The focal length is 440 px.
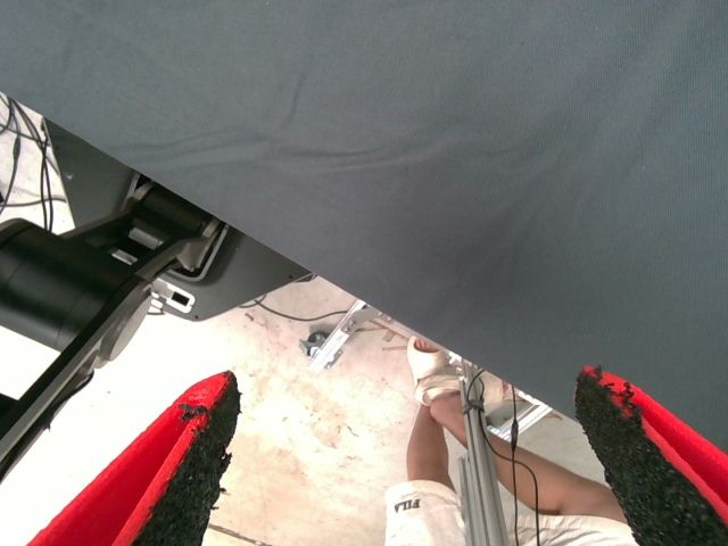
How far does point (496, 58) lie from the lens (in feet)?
0.78

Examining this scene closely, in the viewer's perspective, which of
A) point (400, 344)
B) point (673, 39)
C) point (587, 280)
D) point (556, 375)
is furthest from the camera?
point (400, 344)

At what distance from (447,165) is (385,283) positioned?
9.2 cm

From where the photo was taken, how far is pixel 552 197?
0.900ft

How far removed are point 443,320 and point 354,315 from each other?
97.6 cm

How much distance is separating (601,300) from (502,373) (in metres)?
0.09

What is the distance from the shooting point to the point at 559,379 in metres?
0.34

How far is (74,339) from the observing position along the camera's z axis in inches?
18.50

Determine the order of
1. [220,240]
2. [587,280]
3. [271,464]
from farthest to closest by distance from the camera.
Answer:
[271,464], [220,240], [587,280]

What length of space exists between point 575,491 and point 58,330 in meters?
0.92

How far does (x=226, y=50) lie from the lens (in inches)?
9.48

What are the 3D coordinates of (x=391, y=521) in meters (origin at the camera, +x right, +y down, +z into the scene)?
(0.045, 0.533, 0.909)

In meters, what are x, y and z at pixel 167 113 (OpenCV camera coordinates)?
(-0.120, -0.092, 0.257)

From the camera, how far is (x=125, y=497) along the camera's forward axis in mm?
65

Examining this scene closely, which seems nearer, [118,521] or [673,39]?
[118,521]

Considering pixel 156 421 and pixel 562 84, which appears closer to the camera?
pixel 156 421

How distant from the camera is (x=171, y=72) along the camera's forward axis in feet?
0.81

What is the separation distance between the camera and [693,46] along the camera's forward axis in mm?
227

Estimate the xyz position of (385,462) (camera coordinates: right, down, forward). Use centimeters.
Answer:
(6.0, 80.7, 180.2)

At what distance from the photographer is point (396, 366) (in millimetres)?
1564

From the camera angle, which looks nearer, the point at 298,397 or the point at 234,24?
the point at 234,24

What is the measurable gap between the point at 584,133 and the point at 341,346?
1.18 meters

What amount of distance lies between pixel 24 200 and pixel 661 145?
1572 millimetres
